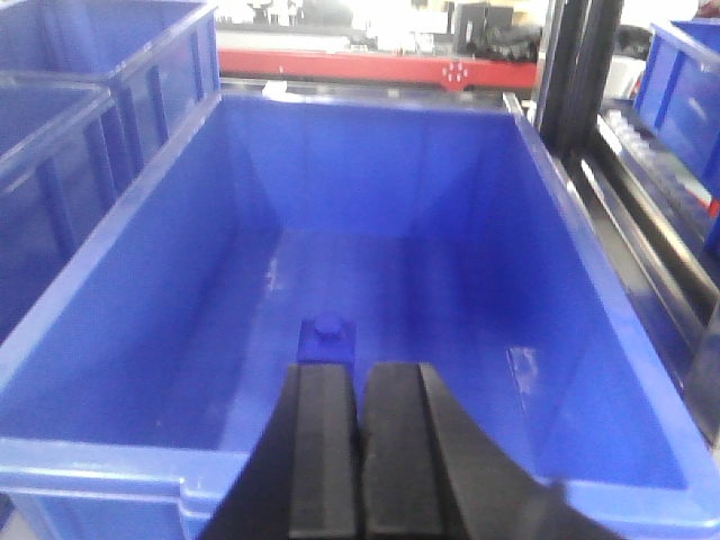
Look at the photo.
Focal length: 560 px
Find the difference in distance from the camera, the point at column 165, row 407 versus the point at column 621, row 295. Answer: 11.2 centimetres
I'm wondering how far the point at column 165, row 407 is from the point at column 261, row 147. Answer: 31.4 centimetres
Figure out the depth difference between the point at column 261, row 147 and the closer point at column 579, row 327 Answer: 26.9 centimetres
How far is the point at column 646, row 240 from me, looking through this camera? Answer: 76.1 centimetres
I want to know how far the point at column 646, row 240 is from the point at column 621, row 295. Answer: 47.2 centimetres
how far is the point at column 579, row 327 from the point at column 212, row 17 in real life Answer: 84.3 centimetres
